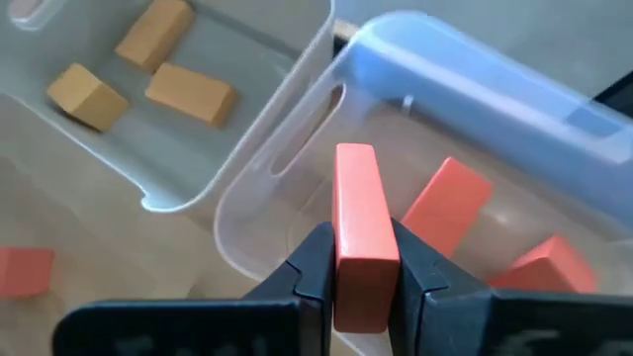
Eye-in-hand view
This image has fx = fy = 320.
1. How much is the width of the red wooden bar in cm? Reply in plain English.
The physical width of the red wooden bar comes out to 1.6 cm.
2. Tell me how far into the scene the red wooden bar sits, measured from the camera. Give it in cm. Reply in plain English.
The distance from the camera to the red wooden bar is 8.3 cm.
